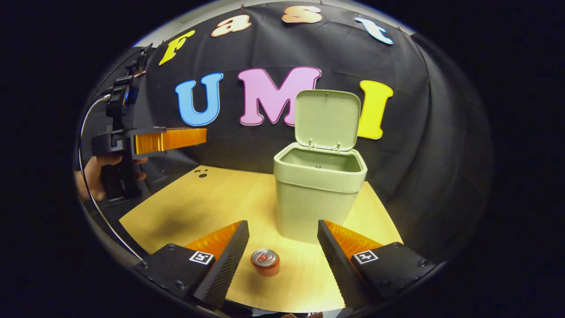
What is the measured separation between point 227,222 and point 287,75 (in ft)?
2.228

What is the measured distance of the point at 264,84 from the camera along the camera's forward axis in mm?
499

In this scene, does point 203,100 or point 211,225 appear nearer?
point 211,225

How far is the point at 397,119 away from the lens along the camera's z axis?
18.22 inches

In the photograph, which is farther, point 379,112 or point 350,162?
point 379,112

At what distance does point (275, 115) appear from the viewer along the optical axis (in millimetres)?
574

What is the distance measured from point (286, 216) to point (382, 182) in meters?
0.650

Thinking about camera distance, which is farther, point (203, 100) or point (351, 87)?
point (203, 100)

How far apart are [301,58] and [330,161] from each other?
0.484 m

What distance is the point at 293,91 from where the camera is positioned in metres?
0.502

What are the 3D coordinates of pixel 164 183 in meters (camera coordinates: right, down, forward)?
(-0.764, 0.144, 0.664)

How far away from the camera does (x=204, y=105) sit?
55.9 centimetres

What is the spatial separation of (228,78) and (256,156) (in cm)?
46.3

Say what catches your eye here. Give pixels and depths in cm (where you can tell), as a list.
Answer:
- cable (88, 185)
- wooden table (207, 202): 53.7 cm
- pale green bin (320, 194): 27.4 cm
- red pop can (265, 261)

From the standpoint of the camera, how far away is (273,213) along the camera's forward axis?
1.657ft

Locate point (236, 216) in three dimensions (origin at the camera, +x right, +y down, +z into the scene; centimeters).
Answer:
(-17.5, 22.5, 47.8)

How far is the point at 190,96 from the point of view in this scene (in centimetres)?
52.7

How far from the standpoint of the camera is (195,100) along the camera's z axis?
1.777 ft
